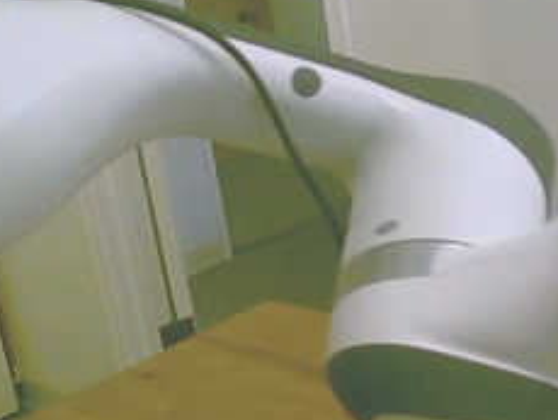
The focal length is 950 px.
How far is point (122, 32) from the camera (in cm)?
38.7
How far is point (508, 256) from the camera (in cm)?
38.1
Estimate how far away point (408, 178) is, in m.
0.431
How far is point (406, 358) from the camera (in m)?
0.381
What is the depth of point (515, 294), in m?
0.372
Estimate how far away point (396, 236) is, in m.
0.413
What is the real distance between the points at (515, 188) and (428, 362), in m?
0.098
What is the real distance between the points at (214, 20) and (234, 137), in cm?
5.7
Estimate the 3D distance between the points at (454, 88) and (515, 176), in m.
0.053
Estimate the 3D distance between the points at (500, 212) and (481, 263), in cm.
4.2
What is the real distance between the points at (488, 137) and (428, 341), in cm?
10.9
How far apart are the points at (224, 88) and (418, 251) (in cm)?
11.2
